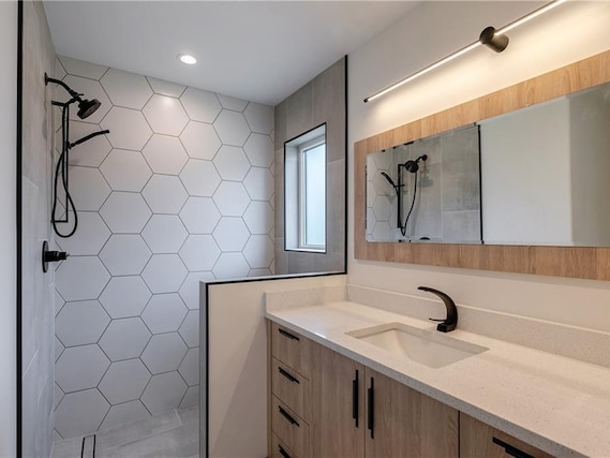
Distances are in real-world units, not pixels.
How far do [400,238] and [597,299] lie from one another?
864 mm

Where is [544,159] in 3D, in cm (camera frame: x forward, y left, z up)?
(122, -90, 26)

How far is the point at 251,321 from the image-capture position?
6.03ft

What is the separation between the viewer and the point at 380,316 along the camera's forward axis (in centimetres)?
173

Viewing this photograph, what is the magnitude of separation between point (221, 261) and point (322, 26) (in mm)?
1819

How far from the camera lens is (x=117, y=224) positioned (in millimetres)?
2295

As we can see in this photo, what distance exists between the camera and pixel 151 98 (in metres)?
2.43

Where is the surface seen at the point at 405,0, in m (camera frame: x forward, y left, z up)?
(1.66, -0.52, 1.16)

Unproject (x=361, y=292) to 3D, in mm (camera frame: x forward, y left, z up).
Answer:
(2026, -355, -394)

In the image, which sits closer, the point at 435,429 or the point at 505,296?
the point at 435,429

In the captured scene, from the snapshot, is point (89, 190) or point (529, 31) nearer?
point (529, 31)

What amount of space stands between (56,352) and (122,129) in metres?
1.54

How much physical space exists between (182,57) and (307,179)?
1.30 m

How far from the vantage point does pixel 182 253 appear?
251cm

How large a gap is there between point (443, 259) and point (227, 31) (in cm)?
174

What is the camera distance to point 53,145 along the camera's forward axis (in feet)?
6.67

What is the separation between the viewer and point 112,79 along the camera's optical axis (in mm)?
2303

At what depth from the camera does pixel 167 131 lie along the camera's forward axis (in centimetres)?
248

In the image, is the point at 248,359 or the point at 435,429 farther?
the point at 248,359

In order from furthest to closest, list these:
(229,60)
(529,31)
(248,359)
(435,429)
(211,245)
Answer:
(211,245) > (229,60) > (248,359) > (529,31) > (435,429)

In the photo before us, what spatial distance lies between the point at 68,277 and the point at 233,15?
6.24 ft

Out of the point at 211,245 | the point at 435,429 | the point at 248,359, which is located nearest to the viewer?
the point at 435,429

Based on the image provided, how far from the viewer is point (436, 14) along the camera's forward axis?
1.61 m
